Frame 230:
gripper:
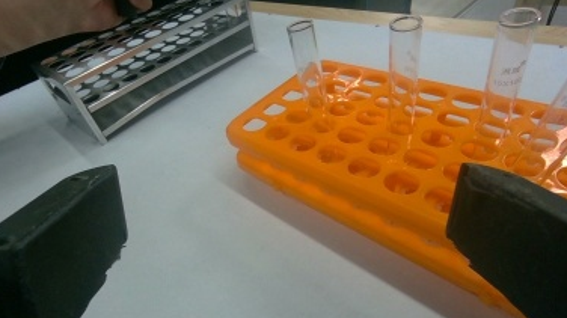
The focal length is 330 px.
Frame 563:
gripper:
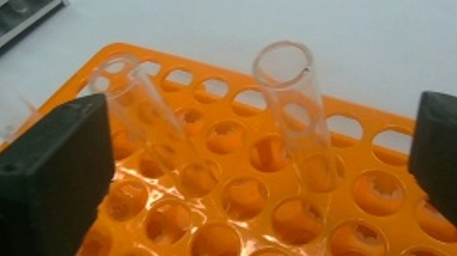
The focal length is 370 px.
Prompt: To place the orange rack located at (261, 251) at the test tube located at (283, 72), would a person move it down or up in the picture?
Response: up

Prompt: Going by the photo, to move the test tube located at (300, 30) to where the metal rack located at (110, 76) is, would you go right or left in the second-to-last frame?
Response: left

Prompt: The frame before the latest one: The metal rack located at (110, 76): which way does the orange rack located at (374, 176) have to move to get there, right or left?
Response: left

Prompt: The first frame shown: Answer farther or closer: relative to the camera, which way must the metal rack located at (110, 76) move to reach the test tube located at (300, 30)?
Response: closer

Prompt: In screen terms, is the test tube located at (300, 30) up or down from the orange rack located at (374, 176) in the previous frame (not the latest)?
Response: up

